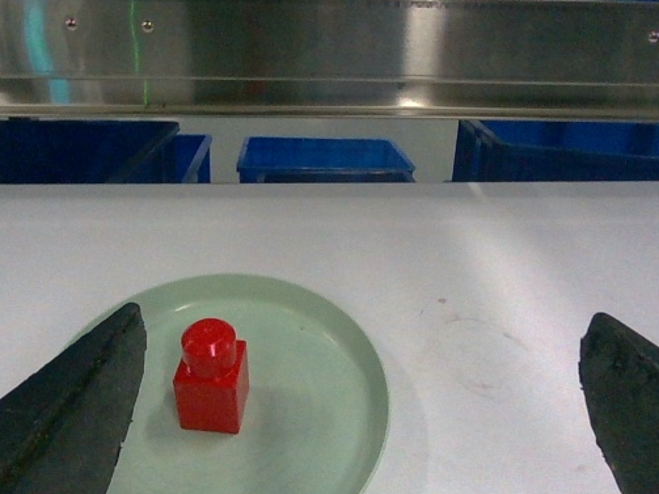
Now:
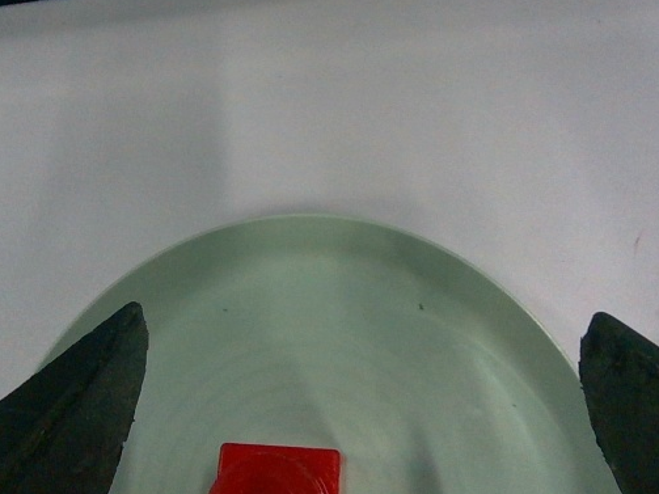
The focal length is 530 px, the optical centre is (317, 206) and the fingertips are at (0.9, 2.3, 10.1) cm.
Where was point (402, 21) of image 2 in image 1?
[315, 211]
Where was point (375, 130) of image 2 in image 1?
[290, 254]
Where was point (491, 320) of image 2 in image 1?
[340, 334]
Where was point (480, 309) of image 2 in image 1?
[334, 328]
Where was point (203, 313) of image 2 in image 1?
[179, 322]
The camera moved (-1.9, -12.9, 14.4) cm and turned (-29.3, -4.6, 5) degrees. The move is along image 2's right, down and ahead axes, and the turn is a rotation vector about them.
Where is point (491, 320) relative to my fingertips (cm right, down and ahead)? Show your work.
Same point in image 1: (340, 334)
Lens distortion: small
Without the rotation = (340, 334) rotated by (29.3, 4.6, -5) degrees = (383, 52)
Disparity in y = 52 − 320 = -268 px
Pixels from centre = 52 − 206 = -154 px
Depth = (focal length × move down − pixels from centre × move ahead) / disparity = (530 × (-12.9) − (-154) × 14.4) / (-268) = (-6837 − (-2217.6)) / (-268) = -4619.4 / (-268) = 17.2 cm
Right of the camera = (x − centre x) × depth / focal length = (491 − 317) × 17.2 / 530 = 5.6 cm
Down from the camera = (y − centre y) × depth / focal length = (320 − 206) × 17.2 / 530 = 3.7 cm
From the fingertips = (right, down, depth) − fingertips = (5.6, 3.7, 17.2) − (0.9, 2.3, 10.1) = (4.7, 1.4, 7.1) cm
Is that point where the fingertips would close? no
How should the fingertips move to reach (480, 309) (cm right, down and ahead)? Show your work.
Same point in image 1: (334, 328)
Lens distortion: small
Without the rotation = (334, 328) rotated by (29.3, 4.6, -5) degrees = (377, 47)
Disparity in y = 47 − 309 = -262 px
Pixels from centre = 47 − 206 = -159 px
Depth = (focal length × move down − pixels from centre × move ahead) / disparity = (530 × (-12.9) − (-159) × 14.4) / (-262) = (-6837 − (-2289.6)) / (-262) = -4547.4 / (-262) = 17.4 cm
Right of the camera = (x − centre x) × depth / focal length = (480 − 317) × 17.4 / 530 = 5.4 cm
Down from the camera = (y − centre y) × depth / focal length = (309 − 206) × 17.4 / 530 = 3.4 cm
From the fingertips = (right, down, depth) − fingertips = (5.4, 3.4, 17.4) − (0.9, 2.3, 10.1) = (4.5, 1.1, 7.3) cm
Is that point where the fingertips would close? no
